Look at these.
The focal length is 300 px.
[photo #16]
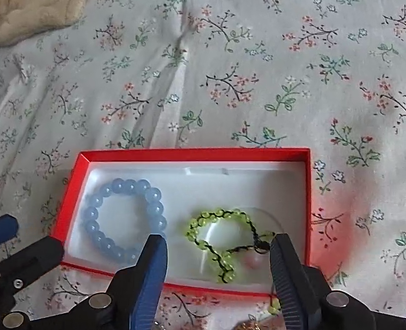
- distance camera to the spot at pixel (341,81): 25 centimetres
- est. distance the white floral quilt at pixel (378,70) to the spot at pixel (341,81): 4 centimetres
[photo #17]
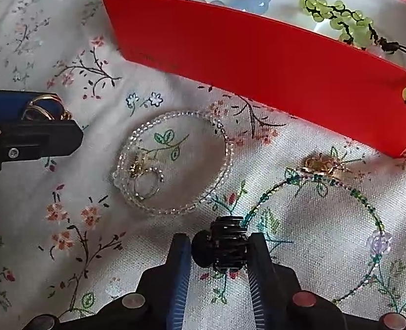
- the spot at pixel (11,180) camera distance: 15 centimetres
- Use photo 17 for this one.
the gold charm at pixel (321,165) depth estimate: 14 centimetres
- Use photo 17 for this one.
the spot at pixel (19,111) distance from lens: 14 centimetres
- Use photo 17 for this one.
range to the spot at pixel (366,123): 13 centimetres
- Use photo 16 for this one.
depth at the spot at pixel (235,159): 20 centimetres
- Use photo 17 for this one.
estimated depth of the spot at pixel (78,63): 19 centimetres
